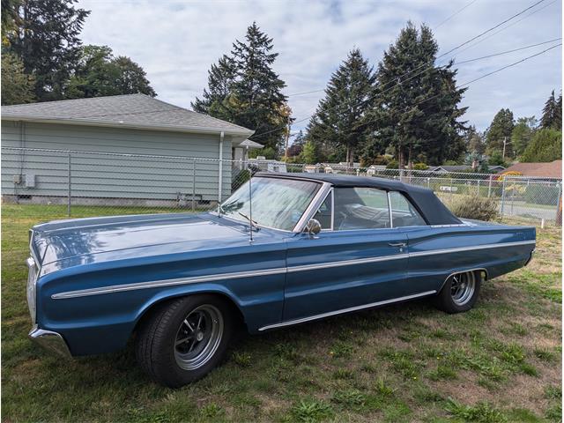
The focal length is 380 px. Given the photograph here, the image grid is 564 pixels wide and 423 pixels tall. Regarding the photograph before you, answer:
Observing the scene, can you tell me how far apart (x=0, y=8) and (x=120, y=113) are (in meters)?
9.29

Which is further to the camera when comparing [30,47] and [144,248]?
[30,47]

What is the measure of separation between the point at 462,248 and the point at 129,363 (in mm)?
3497

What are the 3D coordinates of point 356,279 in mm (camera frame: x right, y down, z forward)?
(665, 610, 3422)

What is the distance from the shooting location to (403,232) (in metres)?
3.86

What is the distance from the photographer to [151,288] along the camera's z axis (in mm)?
2480

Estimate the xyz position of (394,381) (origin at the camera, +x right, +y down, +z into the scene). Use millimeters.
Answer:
(880, 1328, 3002)

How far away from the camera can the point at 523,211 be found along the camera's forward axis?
57.8 ft

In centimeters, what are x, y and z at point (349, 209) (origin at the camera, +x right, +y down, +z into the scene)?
(64, -2, 367)

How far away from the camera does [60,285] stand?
7.37ft

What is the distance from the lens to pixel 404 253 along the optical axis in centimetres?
378

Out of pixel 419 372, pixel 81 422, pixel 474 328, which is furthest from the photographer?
pixel 474 328

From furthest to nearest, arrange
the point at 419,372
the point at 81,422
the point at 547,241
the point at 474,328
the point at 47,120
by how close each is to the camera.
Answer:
the point at 47,120
the point at 547,241
the point at 474,328
the point at 419,372
the point at 81,422

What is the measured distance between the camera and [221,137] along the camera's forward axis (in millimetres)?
13453

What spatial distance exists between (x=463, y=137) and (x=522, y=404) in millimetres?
41250

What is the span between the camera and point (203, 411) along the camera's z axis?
8.07 feet

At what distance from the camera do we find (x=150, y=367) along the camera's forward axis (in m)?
2.55

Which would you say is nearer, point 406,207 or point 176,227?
point 176,227

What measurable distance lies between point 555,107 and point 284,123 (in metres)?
64.6

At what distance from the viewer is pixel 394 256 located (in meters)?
3.69

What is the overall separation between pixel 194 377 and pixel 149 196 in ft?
36.2

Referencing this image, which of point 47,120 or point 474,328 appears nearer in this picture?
point 474,328

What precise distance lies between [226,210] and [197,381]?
179 centimetres
